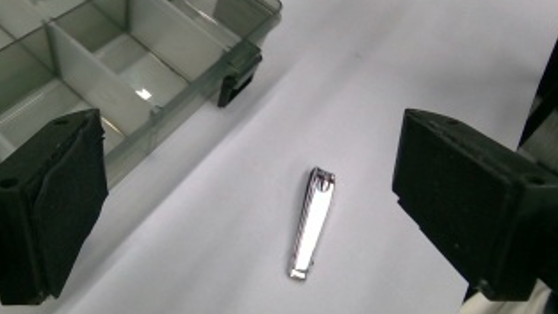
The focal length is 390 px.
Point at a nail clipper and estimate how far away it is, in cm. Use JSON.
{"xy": [311, 222], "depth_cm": 18.6}
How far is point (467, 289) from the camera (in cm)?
20.0
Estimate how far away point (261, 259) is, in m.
0.181
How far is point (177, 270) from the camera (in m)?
0.170
